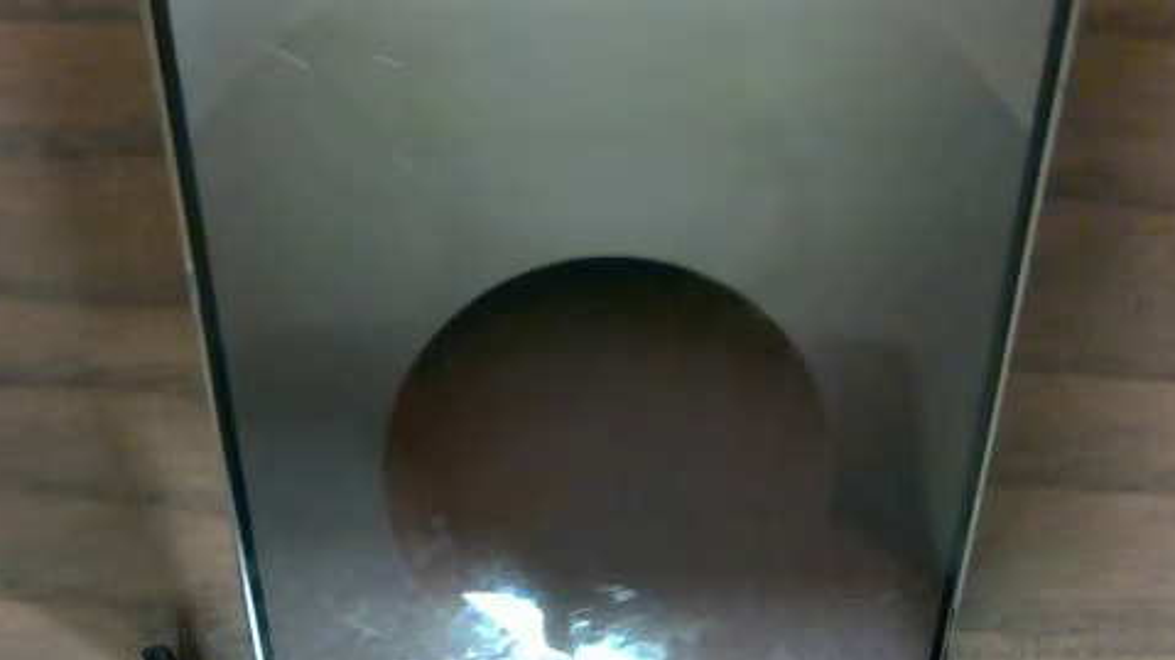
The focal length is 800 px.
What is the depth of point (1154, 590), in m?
0.10
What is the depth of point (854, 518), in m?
0.09
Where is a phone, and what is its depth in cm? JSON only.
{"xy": [609, 236], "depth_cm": 7.6}
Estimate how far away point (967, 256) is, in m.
0.08
